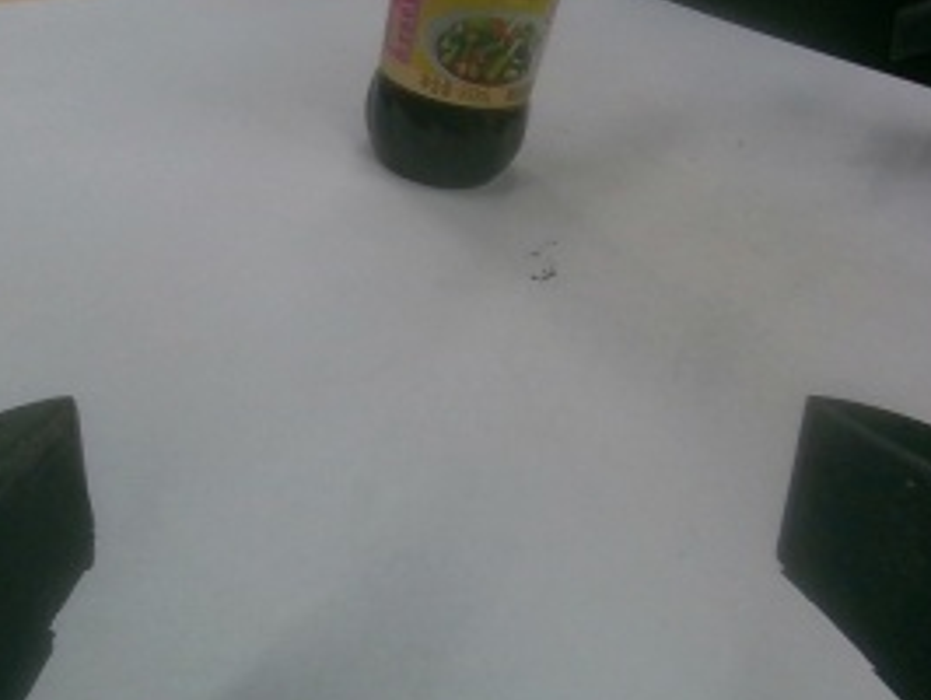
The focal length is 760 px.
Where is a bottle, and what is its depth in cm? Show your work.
Position in the image: (470, 5)
Edges: (382, 48), (529, 80)
Size in the image = sqrt((529 - 382)**2 + (80 - 48)**2) = 150 px
Physical size ~ 5.5 cm
Distance = focal length * physical size / size in the image = 760 * 5.5 / 150 = 27.9 cm
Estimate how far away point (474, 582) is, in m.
0.168
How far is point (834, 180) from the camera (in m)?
0.377
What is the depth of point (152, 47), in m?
0.365
